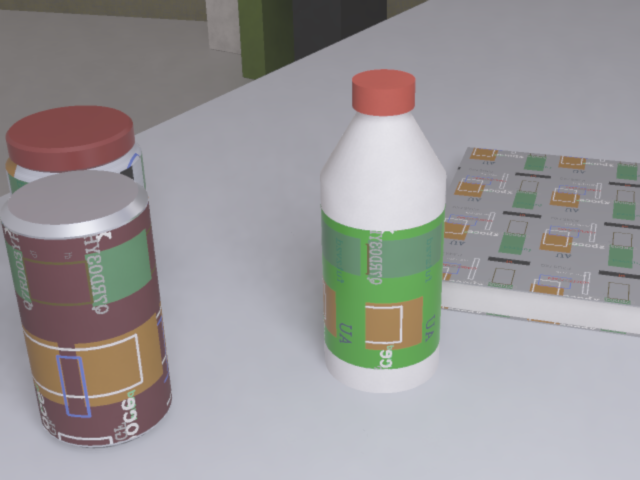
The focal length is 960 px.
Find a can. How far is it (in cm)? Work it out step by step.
Position in the image: (89, 305)
Edge pixels: (67, 172), (121, 443)
Apparent size = √((121 - 67)² + (443 - 172)²) = 276 px
Actual size ≈ 13.2 cm
Depth = focal length × actual size / apparent size = 960 × 13.2 / 276 = 45.9 cm
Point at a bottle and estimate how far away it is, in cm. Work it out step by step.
Position in the image: (382, 241)
Edge pixels: (383, 69), (383, 392)
Apparent size = 392 - 69 = 323 px
Actual size ≈ 16.6 cm
Depth = focal length × actual size / apparent size = 960 × 16.6 / 323 = 49.3 cm
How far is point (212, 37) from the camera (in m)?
3.387
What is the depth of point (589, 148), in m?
0.780
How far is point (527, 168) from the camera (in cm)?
69.7
